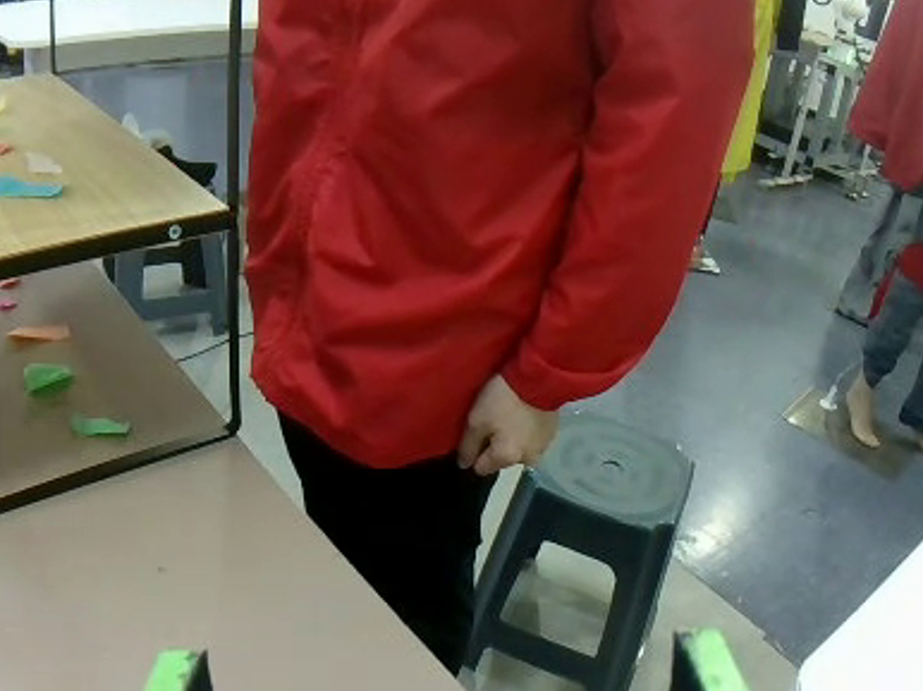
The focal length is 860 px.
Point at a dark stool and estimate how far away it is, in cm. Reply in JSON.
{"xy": [606, 498], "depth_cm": 126.5}
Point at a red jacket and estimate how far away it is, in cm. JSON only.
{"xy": [498, 70], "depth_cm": 51.5}
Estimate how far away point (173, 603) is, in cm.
44.8
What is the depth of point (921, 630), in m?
0.487
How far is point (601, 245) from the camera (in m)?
0.547
